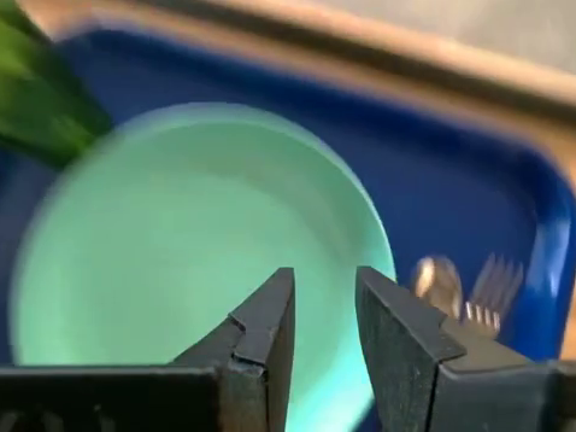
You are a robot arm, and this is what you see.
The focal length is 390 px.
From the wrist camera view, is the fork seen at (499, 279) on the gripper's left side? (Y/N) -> N
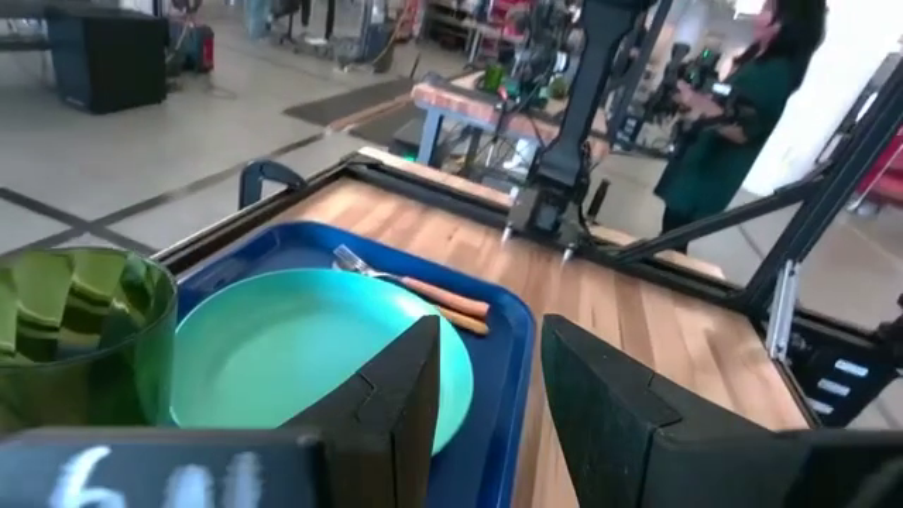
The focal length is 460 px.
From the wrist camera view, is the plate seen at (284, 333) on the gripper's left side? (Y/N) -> Y
